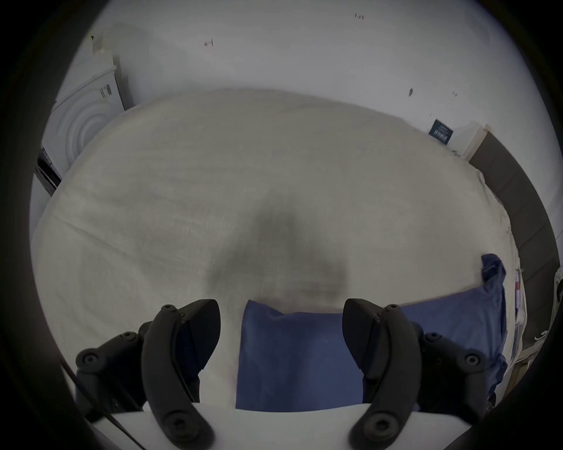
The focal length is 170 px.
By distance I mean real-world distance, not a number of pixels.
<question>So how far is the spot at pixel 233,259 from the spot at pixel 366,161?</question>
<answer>Close to 28.5 cm.</answer>
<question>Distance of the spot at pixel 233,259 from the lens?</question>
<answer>I'd estimate 15.8 cm.</answer>
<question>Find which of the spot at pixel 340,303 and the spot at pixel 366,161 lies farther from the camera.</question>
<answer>Farther: the spot at pixel 366,161</answer>
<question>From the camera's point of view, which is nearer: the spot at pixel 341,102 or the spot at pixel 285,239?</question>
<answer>the spot at pixel 285,239</answer>
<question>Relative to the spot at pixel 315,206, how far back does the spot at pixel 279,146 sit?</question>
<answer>The spot at pixel 279,146 sits 6.5 cm further back.</answer>
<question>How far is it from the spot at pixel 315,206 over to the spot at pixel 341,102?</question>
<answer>It's about 60.5 cm.</answer>
